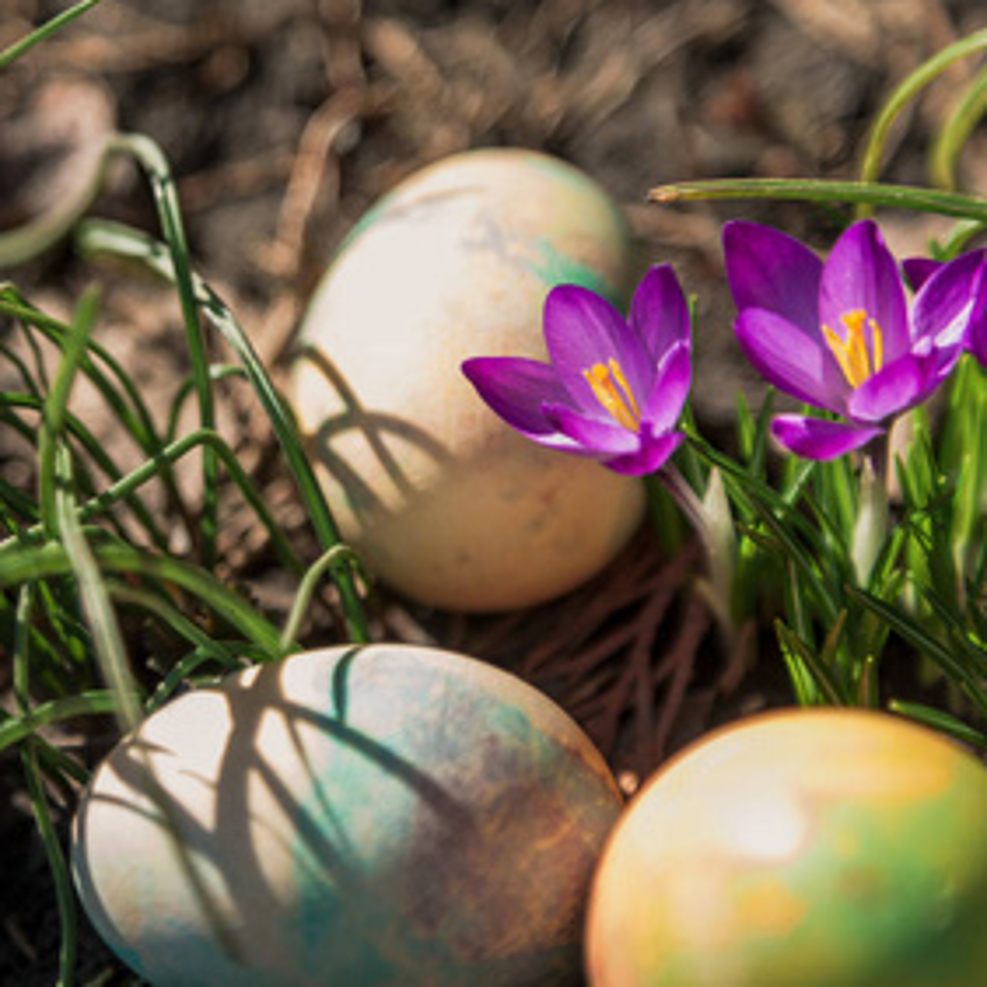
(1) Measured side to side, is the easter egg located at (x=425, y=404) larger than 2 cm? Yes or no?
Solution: yes
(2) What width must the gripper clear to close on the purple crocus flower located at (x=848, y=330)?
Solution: approx. 2.7 cm
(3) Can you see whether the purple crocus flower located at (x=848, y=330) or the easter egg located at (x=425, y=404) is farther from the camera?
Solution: the easter egg
